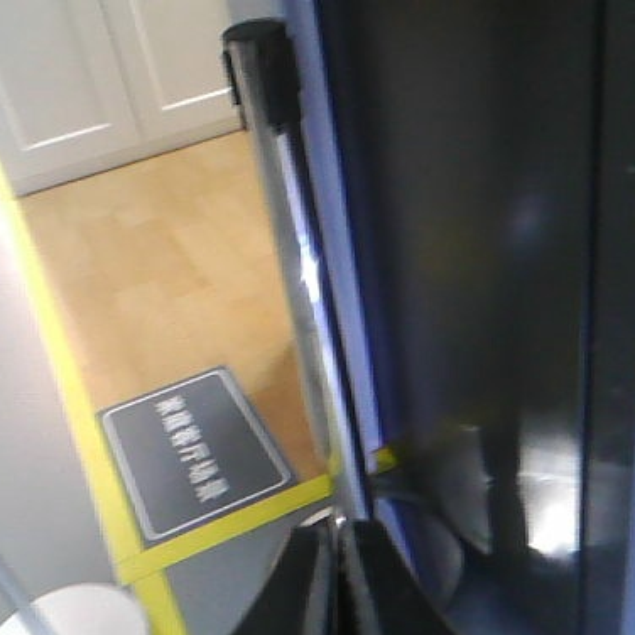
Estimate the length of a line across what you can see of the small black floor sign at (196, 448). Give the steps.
Physical size ~ 29.0 cm
Edge pixels: (123, 480), (260, 422)
Size in pixels = sqrt((260 - 123)**2 + (480 - 422)**2) = 149 px
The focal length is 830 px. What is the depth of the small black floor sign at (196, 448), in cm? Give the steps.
Depth = focal length * physical size / size in pixels = 830 * 29.0 / 149 = 161.5 cm
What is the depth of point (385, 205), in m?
1.104
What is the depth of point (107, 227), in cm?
253.6
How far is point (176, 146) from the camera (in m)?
2.966
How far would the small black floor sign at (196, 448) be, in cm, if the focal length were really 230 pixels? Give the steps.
Depth = focal length * physical size / size in pixels = 230 * 29.0 / 149 = 44.8 cm
